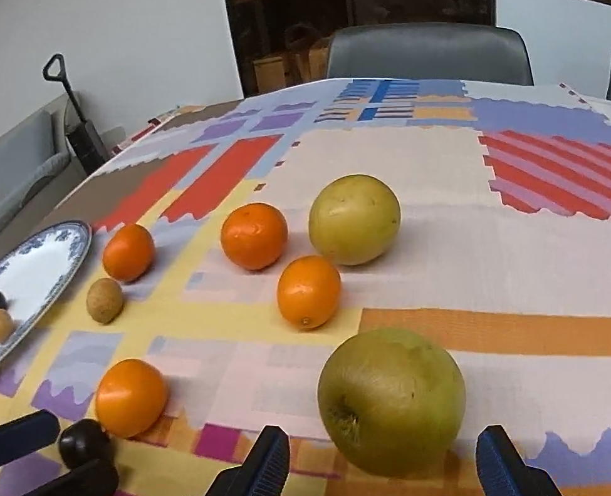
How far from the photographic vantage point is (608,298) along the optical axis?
0.515 feet

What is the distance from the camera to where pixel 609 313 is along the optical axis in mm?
149

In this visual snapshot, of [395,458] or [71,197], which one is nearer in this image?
[395,458]

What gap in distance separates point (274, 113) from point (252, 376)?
456mm

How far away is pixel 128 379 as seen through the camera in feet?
0.485

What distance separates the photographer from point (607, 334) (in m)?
0.140

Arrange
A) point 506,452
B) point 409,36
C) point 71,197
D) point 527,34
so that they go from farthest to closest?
point 527,34
point 409,36
point 71,197
point 506,452

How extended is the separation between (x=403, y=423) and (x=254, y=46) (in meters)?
1.439

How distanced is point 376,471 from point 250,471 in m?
0.045

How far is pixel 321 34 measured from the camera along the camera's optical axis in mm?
1241

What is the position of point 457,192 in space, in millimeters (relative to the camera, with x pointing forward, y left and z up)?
(265, -108, 43)

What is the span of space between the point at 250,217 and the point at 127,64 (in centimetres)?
192.4

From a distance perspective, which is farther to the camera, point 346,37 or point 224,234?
point 346,37

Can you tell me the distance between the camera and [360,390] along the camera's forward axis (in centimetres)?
10.4

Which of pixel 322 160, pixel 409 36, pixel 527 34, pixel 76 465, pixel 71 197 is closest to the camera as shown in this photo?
pixel 76 465

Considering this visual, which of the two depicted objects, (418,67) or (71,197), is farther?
(418,67)

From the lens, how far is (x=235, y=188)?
34.1cm

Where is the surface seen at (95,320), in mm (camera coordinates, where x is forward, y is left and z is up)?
(223, 138, -38)

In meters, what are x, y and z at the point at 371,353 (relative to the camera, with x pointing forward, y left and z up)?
(0.109, -0.019, -0.031)

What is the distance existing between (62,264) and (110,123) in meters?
1.928

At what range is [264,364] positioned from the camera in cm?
17.3

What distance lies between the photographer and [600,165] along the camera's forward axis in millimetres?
280
